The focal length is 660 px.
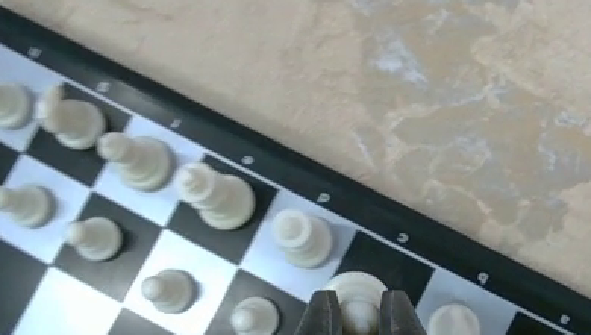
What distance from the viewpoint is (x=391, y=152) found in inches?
10.04

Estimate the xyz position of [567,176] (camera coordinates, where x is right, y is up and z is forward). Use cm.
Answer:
(10.4, -0.3, 24.2)

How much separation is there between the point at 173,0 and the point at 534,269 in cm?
17.9

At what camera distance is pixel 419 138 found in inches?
10.02

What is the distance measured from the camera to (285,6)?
0.275 metres

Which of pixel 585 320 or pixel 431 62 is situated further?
pixel 431 62

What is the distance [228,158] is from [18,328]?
98 millimetres

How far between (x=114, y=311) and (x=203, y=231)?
43mm

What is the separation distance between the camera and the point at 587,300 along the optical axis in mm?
217

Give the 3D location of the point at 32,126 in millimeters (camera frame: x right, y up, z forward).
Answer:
(-98, 15, 263)

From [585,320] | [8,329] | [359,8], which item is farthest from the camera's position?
[359,8]

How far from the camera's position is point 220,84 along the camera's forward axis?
27.2cm

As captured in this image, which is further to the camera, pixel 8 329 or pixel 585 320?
pixel 8 329

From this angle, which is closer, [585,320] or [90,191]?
[585,320]

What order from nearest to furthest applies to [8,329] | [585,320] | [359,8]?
[585,320] → [8,329] → [359,8]

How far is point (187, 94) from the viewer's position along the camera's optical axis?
10.75 inches

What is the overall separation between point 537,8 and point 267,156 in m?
0.122

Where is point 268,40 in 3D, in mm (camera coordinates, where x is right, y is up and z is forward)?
(-10, 50, 273)

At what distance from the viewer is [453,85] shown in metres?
0.257

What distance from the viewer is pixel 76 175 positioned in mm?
255

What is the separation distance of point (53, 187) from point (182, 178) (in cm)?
7.8

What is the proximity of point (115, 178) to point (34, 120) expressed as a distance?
40mm

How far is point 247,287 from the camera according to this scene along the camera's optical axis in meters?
0.235
